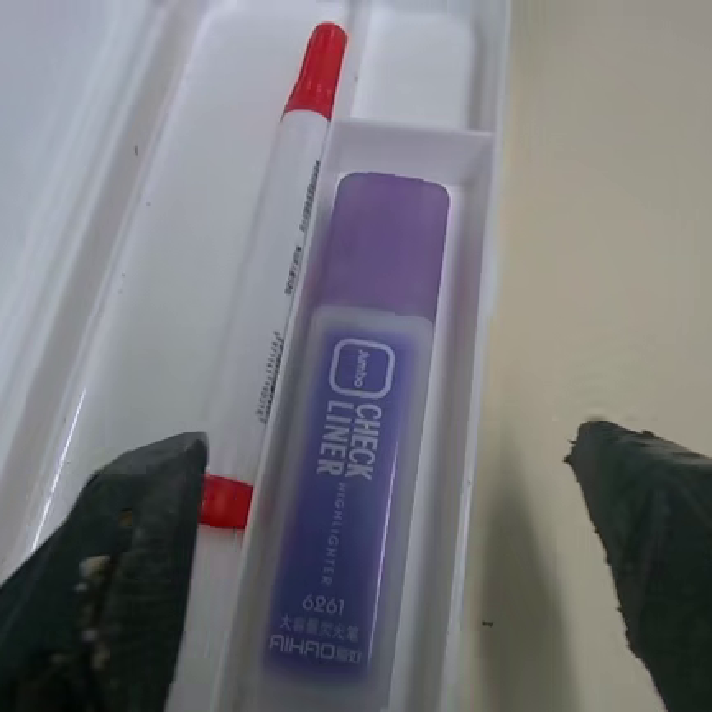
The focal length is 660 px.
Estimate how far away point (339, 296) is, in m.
0.132
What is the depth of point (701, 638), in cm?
7.0
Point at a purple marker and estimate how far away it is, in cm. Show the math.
Location: (351, 461)
Edges: (287, 448), (416, 465)
Apparent size = √((416 − 287)² + (465 − 448)²) = 130 px
Real size ≈ 2.4 cm
Distance = focal length × real size / apparent size = 660 × 2.4 / 130 = 12.2 cm
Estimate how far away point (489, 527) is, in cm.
13.3
